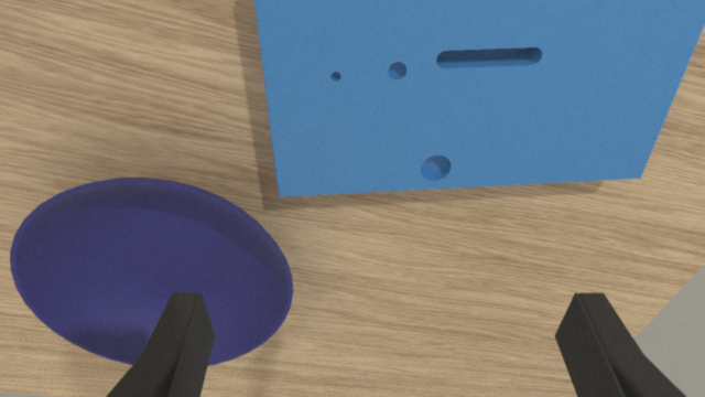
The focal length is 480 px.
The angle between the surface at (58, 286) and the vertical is 40°.
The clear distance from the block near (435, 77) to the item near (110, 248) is 2 cm.
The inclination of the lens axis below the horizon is 53°.
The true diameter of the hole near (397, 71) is 1 cm.
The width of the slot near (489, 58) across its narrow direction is 1 cm.
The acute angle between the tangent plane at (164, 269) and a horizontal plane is 0°.
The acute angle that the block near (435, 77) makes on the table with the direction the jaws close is 1°.
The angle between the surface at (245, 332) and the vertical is 35°.
